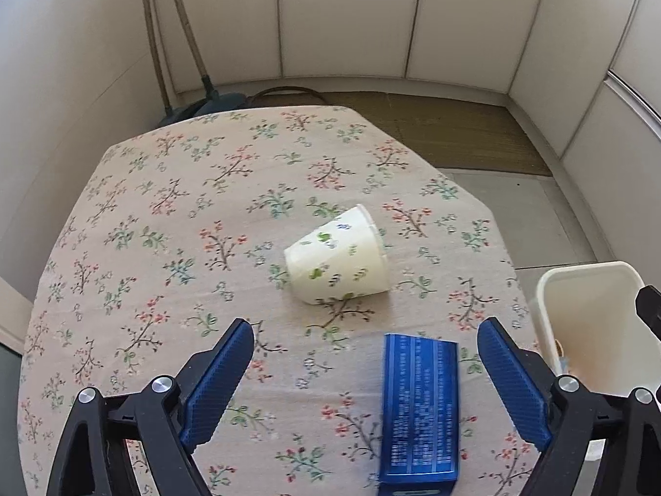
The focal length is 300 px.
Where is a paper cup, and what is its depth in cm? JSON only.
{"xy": [341, 261], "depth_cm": 24.5}
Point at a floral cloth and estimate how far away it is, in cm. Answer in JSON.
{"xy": [176, 234], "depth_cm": 28.1}
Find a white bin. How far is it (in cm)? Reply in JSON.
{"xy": [583, 307], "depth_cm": 37.2}
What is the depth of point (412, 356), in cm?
19.9
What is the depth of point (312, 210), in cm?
31.5
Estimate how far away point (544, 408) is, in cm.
6.1
